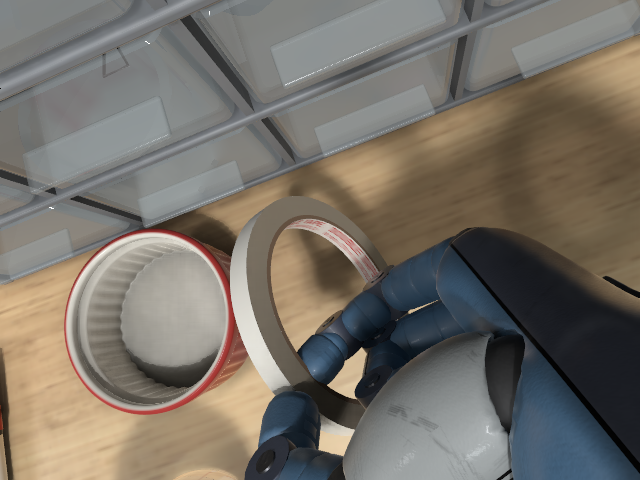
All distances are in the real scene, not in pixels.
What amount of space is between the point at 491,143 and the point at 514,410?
8.35 inches

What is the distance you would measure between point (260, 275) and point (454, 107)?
17.3 cm

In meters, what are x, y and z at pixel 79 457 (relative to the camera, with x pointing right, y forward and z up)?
(-0.140, 0.276, -0.126)

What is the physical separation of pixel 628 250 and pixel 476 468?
0.691 feet

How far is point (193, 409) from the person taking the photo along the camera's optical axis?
0.267m

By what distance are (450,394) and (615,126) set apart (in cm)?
23.1

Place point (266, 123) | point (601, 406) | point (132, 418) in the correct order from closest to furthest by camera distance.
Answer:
point (601, 406)
point (266, 123)
point (132, 418)

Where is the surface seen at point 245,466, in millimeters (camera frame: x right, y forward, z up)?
(-40, 258, -123)

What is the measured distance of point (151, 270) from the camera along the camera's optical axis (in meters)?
0.275

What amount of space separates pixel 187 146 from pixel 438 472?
0.553 feet

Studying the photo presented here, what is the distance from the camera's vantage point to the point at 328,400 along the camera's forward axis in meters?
0.141

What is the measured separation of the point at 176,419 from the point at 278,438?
17.6 centimetres

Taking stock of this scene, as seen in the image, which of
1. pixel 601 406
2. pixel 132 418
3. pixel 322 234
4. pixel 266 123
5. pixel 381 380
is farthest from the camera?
pixel 132 418

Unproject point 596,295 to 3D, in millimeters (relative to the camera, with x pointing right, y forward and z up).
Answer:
(44, 75, -9)

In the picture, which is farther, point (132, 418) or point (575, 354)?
point (132, 418)

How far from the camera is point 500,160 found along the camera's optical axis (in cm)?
25.5

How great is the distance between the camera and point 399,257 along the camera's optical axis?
0.258m

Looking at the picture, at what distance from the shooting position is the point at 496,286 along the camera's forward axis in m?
0.091

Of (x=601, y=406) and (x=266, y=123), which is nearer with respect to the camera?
(x=601, y=406)

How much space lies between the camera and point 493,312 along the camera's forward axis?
0.087m

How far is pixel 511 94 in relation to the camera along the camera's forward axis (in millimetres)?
258

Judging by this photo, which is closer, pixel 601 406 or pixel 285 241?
pixel 601 406

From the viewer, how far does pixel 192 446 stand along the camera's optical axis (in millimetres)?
265
